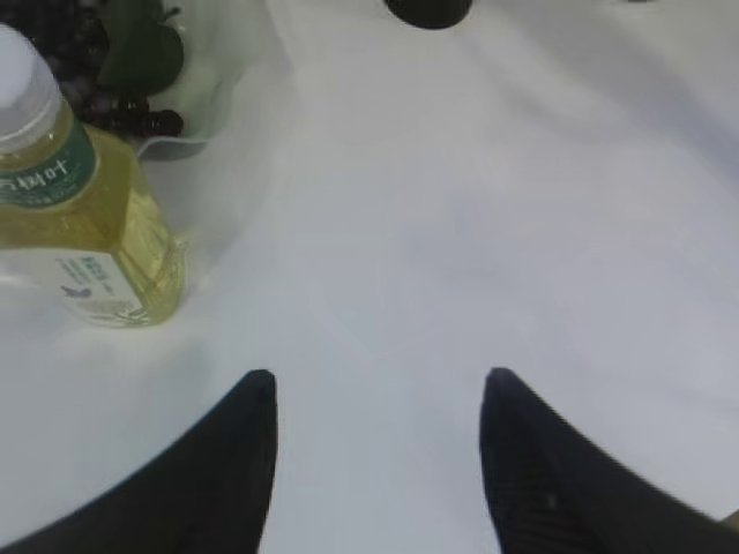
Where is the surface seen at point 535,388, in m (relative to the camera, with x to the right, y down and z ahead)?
(0.110, 0.087, 0.379)

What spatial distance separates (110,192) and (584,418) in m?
0.315

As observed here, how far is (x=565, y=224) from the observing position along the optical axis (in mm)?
431

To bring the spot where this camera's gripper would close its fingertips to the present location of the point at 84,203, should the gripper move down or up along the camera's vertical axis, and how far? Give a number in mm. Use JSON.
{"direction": "up", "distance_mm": 54}

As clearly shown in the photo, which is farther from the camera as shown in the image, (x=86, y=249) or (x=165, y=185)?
(x=165, y=185)

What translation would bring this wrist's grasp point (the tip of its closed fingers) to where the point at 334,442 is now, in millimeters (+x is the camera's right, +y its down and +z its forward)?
(-24, 81, 226)

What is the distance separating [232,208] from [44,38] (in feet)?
0.489

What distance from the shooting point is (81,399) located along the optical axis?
0.334m

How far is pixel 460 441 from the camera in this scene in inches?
14.11

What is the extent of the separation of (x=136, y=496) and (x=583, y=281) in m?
0.390

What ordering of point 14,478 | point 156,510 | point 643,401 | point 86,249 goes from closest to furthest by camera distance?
1. point 156,510
2. point 86,249
3. point 14,478
4. point 643,401

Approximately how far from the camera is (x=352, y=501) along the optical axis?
336mm

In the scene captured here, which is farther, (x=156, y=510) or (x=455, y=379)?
(x=455, y=379)

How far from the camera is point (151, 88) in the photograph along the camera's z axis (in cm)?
39.2

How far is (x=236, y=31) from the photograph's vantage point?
0.402m

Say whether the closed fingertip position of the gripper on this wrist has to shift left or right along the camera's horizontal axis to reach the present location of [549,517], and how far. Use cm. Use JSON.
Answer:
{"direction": "right", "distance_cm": 2.4}

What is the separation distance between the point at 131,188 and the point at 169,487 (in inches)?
7.76

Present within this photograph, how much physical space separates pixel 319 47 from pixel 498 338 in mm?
267

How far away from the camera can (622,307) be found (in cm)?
41.2

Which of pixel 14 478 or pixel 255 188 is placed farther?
pixel 255 188

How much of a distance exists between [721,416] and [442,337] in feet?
0.654

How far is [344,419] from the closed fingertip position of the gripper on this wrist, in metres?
0.242

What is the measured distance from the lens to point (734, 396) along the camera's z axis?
39.9 centimetres

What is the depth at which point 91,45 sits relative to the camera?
1.210 feet

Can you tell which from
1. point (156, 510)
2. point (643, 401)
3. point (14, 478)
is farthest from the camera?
point (643, 401)

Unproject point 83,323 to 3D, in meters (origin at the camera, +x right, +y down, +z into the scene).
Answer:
(-0.174, 0.040, 0.349)

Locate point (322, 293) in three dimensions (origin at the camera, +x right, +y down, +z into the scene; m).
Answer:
(-0.031, 0.024, 0.380)
